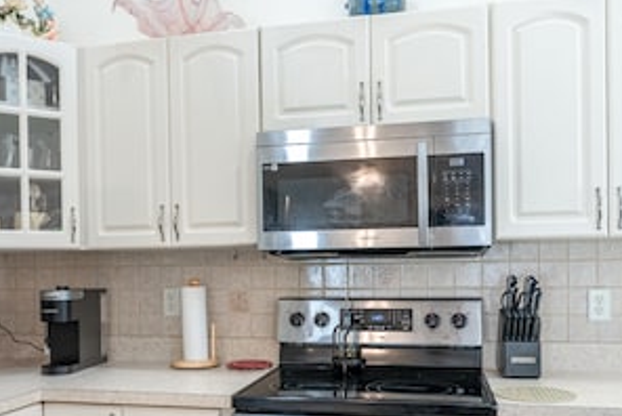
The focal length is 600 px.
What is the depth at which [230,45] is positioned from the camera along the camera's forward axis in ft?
7.34

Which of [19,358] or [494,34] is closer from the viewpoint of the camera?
[494,34]

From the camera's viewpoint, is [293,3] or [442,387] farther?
[293,3]

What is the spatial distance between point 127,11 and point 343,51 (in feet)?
3.01

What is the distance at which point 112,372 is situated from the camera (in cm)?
219

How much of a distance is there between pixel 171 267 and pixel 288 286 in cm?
53

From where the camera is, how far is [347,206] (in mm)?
2012

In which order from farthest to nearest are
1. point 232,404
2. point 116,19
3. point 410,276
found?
point 116,19 > point 410,276 > point 232,404

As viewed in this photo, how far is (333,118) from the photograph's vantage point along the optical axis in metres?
2.13

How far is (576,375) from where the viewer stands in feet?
6.83

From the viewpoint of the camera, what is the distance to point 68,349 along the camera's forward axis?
7.26 feet

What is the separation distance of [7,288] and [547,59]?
236 cm

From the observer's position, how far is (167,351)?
2488 millimetres

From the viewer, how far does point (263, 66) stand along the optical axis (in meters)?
2.20

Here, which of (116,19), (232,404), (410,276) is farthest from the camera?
(116,19)

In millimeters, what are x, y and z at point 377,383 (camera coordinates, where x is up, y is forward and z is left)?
(-589, 1961, -219)

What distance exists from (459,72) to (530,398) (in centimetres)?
106

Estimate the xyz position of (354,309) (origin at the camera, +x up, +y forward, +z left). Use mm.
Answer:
(-389, 2234, -160)

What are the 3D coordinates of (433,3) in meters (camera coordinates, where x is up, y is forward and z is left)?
(0.76, 2.40, -0.46)

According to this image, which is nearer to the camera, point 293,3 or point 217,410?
point 217,410

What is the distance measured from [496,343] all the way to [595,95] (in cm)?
90

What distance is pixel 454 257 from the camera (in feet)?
7.33

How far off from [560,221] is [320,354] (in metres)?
0.96
